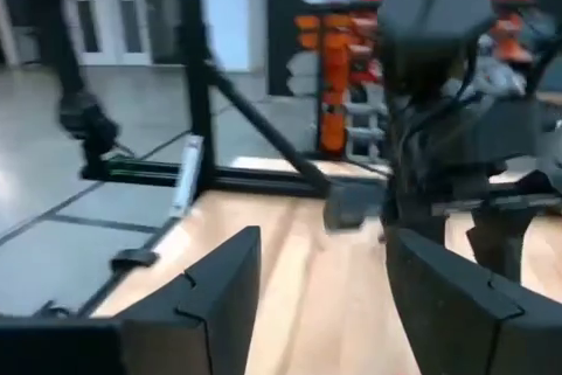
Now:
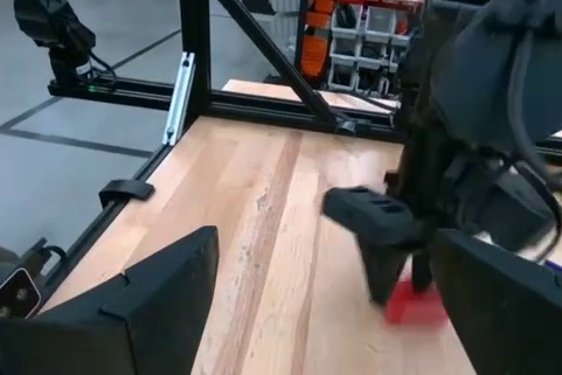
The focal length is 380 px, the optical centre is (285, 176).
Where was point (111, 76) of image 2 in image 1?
[133, 160]
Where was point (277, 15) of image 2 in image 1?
[296, 96]
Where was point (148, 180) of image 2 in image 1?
[155, 249]
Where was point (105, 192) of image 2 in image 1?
[116, 260]
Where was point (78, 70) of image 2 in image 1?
[102, 157]
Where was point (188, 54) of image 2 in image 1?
[197, 137]
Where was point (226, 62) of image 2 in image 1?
[254, 143]
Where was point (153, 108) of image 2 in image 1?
[167, 186]
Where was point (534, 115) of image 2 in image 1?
moved
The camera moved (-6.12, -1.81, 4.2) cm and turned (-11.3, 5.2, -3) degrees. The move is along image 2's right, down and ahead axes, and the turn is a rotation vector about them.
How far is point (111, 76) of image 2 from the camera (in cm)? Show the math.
Match in image 1: (133, 160)
Lens distortion: small
With the camera's turn undone = (133, 160) rotated by (11.3, -5.2, 3) degrees = (89, 71)
Disparity in x = 89 - 111 = -22 px
Pixels from centre = 89 - 285 = -196 px
Depth = (focal length · move right - pixels from centre · move ahead) / disparity = (380 · (-6.12) - (-196) · 4.2) / (-22) = (-2325.6 - (-823.2)) / (-22) = -1502.4 / (-22) = 68.3 cm
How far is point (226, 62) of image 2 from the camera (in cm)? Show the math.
Match in image 1: (254, 143)
Lens distortion: small
With the camera's turn undone = (254, 143) rotated by (11.3, -5.2, 3) degrees = (221, 62)
Disparity in x = 221 - 226 = -5 px, too small to triangulate
Estimated depth ≈ 292.9 cm
